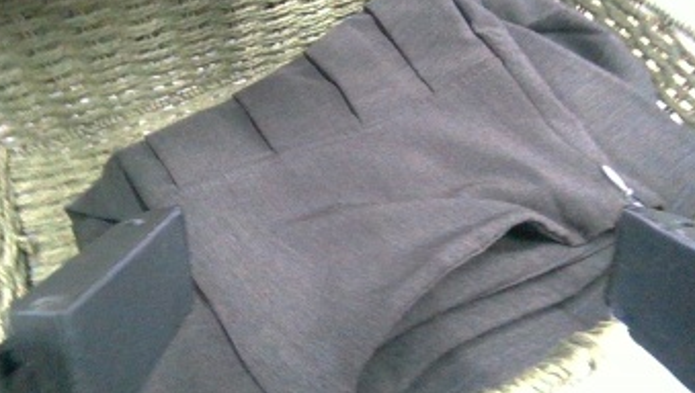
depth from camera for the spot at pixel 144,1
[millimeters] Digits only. 240
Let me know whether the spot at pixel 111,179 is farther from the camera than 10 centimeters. yes
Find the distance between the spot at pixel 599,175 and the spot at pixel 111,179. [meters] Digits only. 0.241
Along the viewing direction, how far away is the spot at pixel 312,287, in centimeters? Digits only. 18.7
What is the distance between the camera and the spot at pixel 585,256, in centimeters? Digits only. 18.9
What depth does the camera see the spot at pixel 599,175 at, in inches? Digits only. 8.0
